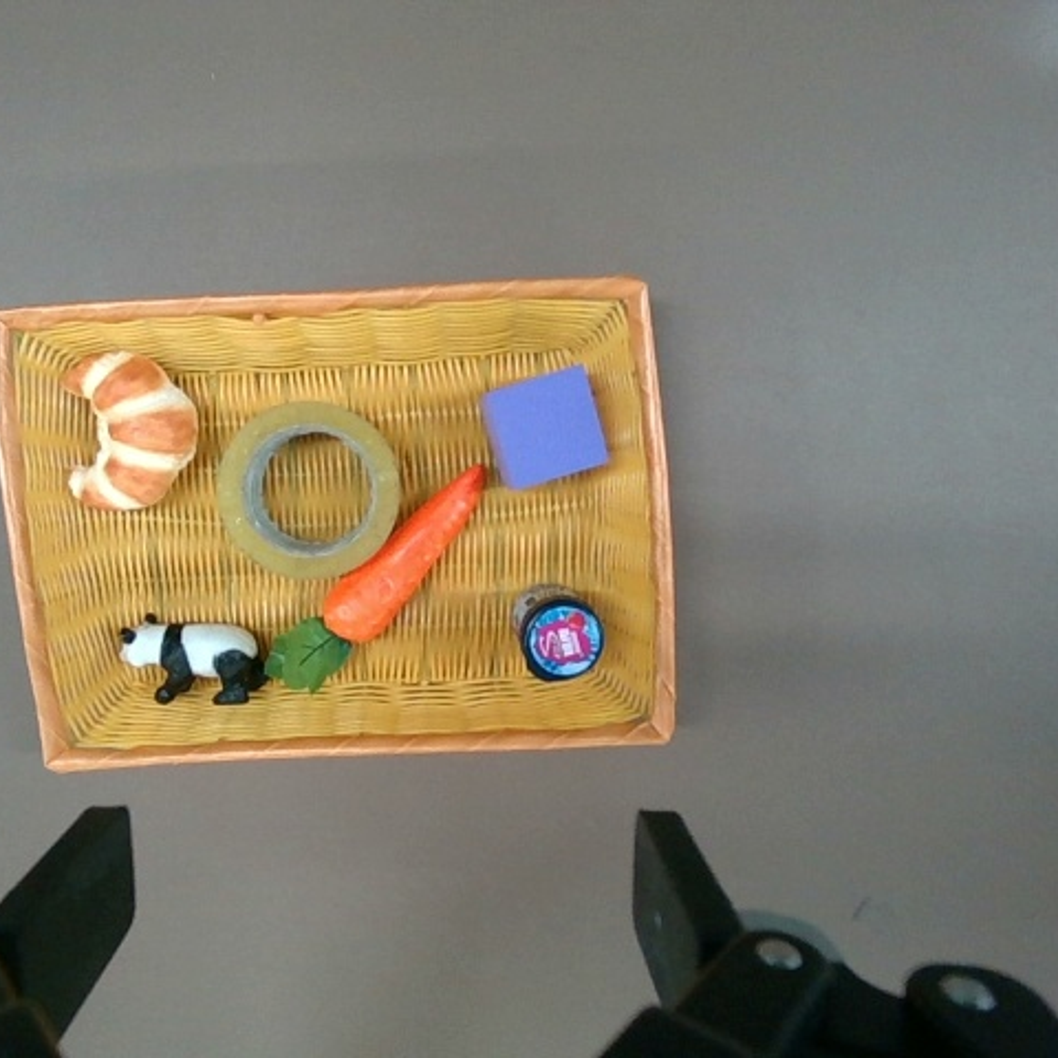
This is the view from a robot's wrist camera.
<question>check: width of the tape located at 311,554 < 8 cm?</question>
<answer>No.</answer>
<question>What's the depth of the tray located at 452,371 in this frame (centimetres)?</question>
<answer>Approx. 57 cm.</answer>
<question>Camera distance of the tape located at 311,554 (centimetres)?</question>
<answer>Approx. 53 cm.</answer>
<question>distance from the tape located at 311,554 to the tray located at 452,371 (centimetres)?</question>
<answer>Approx. 15 cm.</answer>
